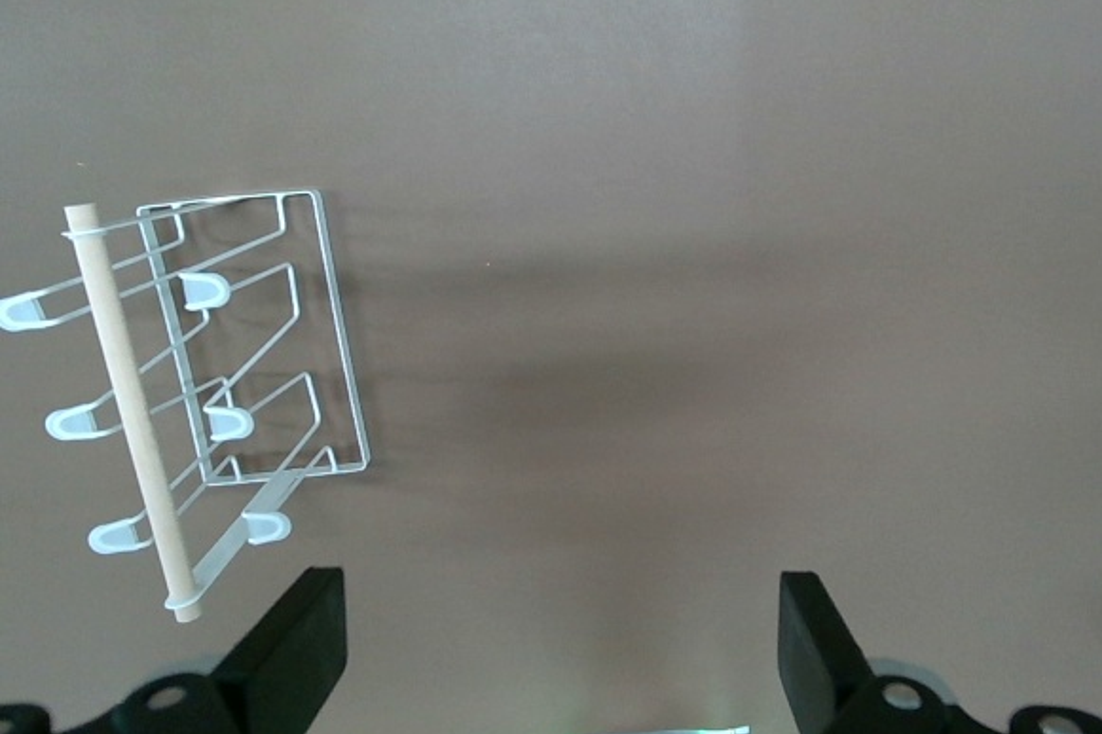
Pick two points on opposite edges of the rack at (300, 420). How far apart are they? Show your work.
Physical size ≈ 20.4 cm
Opposite edges: (47, 429), (350, 372)
Size in pixels = √((350 - 47)² + (429 - 372)²) = 308 px
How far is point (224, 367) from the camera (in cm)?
57.9
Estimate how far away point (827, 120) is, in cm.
55.0
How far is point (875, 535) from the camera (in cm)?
64.5
